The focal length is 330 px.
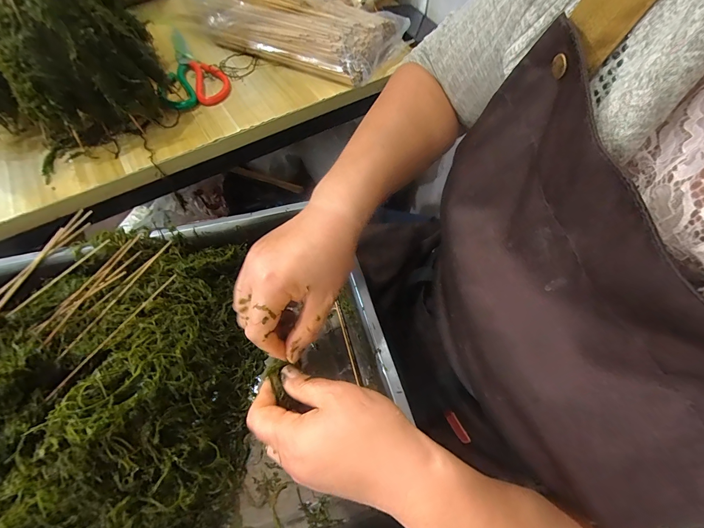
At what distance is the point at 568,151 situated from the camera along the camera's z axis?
163 millimetres

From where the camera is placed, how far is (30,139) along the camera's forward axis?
0.49 m

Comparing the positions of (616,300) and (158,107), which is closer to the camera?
(616,300)

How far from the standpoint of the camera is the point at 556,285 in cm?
19.3

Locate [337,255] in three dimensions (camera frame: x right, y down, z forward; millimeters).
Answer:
(-12, -7, 266)

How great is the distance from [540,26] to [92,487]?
470 millimetres

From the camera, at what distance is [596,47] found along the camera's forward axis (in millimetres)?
168

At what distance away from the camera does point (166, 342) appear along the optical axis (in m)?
0.34

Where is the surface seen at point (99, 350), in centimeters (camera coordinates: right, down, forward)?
(-26.1, 9.0, 33.7)

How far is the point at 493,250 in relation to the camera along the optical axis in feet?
0.76

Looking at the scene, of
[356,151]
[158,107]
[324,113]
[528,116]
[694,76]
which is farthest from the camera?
[324,113]

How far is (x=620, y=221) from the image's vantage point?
0.456ft

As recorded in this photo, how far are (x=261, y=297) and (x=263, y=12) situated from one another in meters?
0.60

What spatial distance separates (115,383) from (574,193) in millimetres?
384

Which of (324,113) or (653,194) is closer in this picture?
(653,194)

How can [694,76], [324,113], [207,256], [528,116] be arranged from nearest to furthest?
[694,76] < [528,116] < [207,256] < [324,113]

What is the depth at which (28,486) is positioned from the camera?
0.874 ft

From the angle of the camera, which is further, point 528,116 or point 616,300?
point 528,116

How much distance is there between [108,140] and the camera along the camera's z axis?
0.48 m

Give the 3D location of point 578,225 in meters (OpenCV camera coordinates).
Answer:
(0.114, -0.019, 0.164)

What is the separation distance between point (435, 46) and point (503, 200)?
0.620 ft

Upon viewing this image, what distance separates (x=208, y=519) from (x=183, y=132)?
49.3 centimetres

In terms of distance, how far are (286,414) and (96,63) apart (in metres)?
0.46
